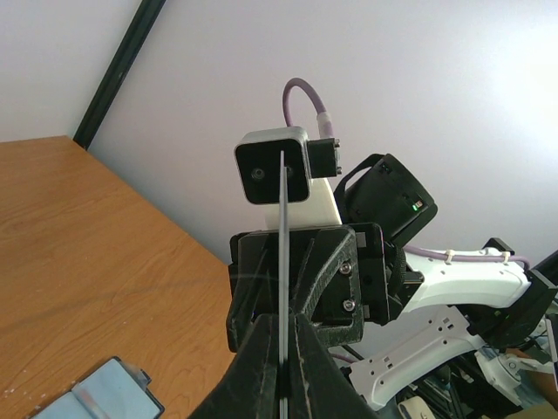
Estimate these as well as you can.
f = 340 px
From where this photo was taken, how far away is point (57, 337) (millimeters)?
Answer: approximately 455 mm
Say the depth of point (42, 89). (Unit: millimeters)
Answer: approximately 669 mm
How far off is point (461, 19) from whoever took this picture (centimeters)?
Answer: approximately 63.9 cm
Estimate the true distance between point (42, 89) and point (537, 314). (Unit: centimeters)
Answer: approximately 90.3 cm
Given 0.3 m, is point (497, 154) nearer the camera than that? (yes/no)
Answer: no
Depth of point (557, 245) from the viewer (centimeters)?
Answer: approximately 71.3 cm
